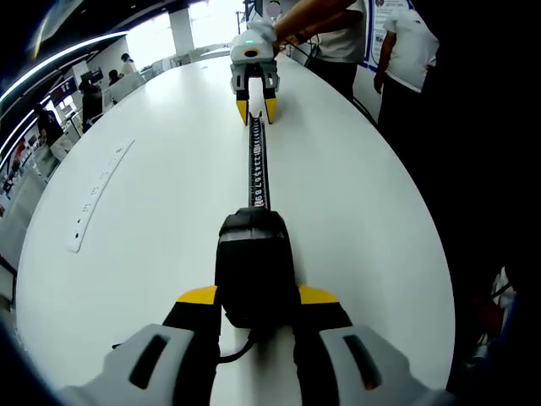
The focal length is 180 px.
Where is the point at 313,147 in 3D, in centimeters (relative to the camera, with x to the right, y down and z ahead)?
(7.6, -9.3, 27.0)

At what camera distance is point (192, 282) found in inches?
6.08

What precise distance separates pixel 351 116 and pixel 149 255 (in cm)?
46.4

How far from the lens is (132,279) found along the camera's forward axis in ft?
0.49

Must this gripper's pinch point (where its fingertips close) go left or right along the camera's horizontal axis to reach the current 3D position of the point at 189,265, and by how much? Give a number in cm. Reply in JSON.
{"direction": "left", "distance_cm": 8.1}

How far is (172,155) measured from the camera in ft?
0.90

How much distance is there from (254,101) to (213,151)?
0.705ft

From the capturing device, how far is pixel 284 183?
226mm

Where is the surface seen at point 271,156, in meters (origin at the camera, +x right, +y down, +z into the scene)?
(0.009, -0.073, 0.259)

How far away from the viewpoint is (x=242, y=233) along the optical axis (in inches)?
3.58

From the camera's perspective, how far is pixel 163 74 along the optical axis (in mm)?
1041

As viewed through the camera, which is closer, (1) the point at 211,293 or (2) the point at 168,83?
(1) the point at 211,293

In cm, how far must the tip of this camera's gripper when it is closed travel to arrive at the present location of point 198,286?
8.1

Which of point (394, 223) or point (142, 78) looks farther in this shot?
point (142, 78)

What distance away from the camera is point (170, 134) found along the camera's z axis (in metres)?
0.32

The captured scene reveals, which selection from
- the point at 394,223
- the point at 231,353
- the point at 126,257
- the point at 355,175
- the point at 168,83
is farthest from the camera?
the point at 168,83

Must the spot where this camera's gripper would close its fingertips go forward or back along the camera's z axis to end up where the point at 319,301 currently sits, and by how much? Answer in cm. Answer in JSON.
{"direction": "back", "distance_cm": 2.8}

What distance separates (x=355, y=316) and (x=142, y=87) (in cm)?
154.6

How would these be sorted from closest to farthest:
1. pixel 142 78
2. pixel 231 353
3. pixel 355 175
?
1. pixel 231 353
2. pixel 355 175
3. pixel 142 78

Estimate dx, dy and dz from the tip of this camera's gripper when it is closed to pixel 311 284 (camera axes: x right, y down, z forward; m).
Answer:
(0.039, 0.016, 0.037)

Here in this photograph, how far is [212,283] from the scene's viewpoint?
0.15 meters

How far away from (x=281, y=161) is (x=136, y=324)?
0.28m

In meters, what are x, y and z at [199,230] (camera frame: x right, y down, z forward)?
(-0.074, 0.028, 0.189)

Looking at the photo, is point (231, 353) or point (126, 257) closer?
point (231, 353)

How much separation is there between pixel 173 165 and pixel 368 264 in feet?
0.99

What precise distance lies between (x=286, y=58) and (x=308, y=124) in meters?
1.07

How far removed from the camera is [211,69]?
0.77 metres
